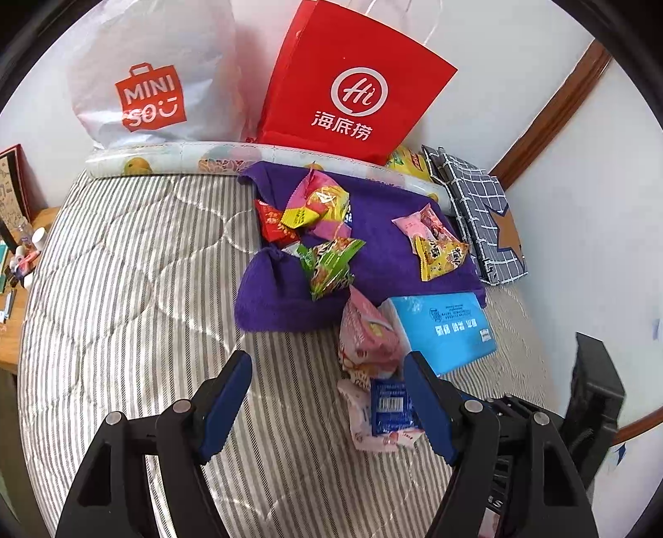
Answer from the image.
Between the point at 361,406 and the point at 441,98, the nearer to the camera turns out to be the point at 361,406.
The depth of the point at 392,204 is 0.421 meters.
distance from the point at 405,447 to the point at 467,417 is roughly 0.202 meters
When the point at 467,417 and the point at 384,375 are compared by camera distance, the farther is the point at 384,375.
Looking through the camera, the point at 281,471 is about 0.158 meters away.
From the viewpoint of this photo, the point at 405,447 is 0.209 meters away.
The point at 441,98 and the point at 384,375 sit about 0.559 meters from each other.
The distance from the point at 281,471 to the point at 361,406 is 0.091 meters.
